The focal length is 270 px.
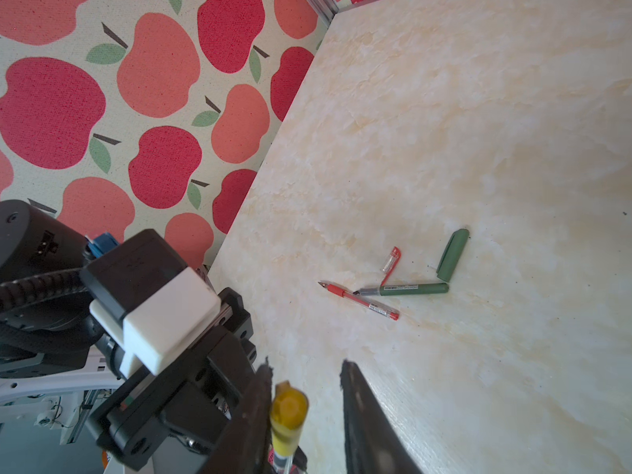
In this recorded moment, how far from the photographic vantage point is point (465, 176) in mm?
327

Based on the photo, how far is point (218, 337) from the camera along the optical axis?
0.554 feet

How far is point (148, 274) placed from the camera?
0.104 m

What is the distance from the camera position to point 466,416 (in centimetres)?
26.5

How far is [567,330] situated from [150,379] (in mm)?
317

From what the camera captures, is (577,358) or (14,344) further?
(577,358)

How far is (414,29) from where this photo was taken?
17.64 inches

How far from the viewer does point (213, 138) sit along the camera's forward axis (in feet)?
2.094

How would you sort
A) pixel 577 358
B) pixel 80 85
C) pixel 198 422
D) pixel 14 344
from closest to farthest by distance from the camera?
pixel 198 422 → pixel 14 344 → pixel 577 358 → pixel 80 85

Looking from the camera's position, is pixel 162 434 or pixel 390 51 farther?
pixel 390 51

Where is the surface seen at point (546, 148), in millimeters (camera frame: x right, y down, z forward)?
(236, -86, 279)

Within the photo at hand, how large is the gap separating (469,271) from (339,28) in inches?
23.54

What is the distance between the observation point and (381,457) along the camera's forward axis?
60mm

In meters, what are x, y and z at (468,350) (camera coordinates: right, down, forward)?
(0.152, 0.107, 0.278)

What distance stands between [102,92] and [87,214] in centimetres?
23.8

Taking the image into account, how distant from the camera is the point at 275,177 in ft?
1.996

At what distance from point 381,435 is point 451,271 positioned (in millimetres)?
272

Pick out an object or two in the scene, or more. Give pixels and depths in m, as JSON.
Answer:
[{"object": "red cap", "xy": [390, 261], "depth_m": 0.358}, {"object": "red pen", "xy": [360, 299], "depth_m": 0.373}, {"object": "green cap", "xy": [453, 254], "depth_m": 0.301}, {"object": "green pen", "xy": [407, 289], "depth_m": 0.327}]
